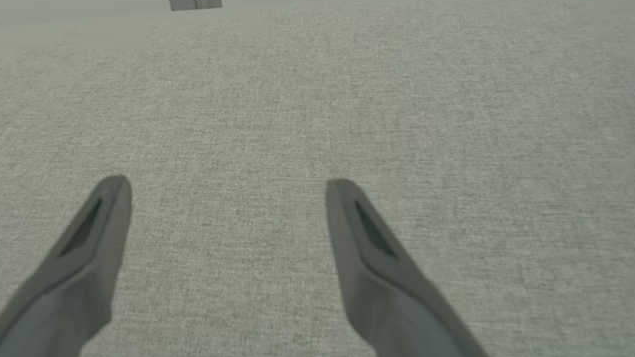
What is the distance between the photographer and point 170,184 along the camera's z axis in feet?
0.718

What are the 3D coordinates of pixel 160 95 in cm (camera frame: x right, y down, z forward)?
(-9.0, -4.8, 27.3)

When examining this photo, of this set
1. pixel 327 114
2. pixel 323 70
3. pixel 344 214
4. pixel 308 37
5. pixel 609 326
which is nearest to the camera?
pixel 344 214

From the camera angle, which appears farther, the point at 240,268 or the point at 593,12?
the point at 593,12

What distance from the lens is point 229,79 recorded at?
0.933ft

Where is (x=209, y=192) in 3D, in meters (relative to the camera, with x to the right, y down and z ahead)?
(-0.047, 0.007, 0.216)

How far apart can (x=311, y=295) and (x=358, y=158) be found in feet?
0.242

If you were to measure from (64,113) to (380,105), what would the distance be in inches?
6.96

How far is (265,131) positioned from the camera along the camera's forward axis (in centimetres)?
24.6

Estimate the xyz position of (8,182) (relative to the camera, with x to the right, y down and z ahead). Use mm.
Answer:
(-153, 3, 222)

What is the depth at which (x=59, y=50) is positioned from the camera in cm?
33.2

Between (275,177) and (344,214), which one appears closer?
(344,214)

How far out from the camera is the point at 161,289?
181 mm

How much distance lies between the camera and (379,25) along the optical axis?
33.4cm

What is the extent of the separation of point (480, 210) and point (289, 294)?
0.272 feet

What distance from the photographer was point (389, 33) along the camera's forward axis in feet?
1.066

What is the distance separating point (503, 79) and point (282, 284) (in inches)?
6.60

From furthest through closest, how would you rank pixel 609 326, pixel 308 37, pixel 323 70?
pixel 308 37 > pixel 323 70 > pixel 609 326

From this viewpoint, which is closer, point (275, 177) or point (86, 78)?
point (275, 177)

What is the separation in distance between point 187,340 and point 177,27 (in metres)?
0.256

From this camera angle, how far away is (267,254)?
0.193 m

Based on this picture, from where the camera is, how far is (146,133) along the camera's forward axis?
24.7cm

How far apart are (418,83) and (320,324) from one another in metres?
0.151
